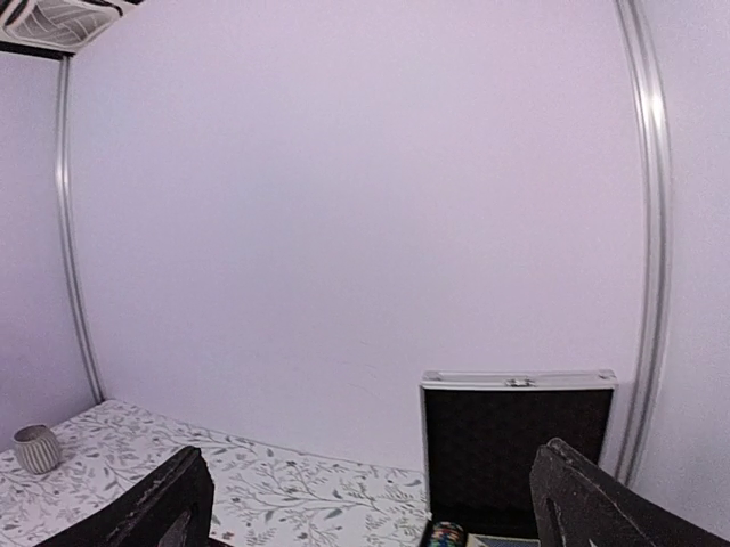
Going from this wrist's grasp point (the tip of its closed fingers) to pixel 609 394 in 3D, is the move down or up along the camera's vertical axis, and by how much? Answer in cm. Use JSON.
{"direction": "down", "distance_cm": 7.1}

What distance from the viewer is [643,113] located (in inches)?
14.60

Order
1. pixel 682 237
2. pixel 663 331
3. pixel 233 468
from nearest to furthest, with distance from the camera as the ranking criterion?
pixel 682 237 → pixel 663 331 → pixel 233 468

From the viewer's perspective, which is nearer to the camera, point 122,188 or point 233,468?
point 233,468

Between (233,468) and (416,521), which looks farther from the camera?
(233,468)

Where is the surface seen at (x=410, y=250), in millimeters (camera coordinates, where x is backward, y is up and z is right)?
(-517, 29, 58)

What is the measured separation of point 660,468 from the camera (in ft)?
1.14

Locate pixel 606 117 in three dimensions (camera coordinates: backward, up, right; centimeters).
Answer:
(-39.8, 19.3, 30.0)

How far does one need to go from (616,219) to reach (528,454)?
0.30 metres

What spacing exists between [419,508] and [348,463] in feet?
0.55

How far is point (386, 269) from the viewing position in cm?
53.4

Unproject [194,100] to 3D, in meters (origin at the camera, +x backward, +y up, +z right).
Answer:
(-0.601, 0.304, -0.306)

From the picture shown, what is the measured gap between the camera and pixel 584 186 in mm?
425

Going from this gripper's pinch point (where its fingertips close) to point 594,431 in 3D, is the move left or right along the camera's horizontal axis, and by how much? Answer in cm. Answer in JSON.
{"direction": "right", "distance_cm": 24.0}

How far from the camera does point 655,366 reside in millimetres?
396

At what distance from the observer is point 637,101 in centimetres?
37.6

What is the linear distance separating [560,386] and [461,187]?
10.70 inches

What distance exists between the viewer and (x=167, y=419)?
764 millimetres

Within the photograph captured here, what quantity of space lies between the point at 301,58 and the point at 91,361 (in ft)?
2.99

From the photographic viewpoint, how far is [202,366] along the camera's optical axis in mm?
694

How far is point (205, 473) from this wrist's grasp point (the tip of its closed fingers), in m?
0.05

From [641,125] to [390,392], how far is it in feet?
1.68

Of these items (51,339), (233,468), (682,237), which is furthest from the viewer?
(51,339)

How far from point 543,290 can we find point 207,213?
54.0 centimetres

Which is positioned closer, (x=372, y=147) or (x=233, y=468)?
(x=372, y=147)

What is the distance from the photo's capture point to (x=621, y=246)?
1.377 ft

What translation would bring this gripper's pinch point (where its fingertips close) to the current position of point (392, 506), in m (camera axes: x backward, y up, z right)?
(-0.397, -0.286, 0.036)
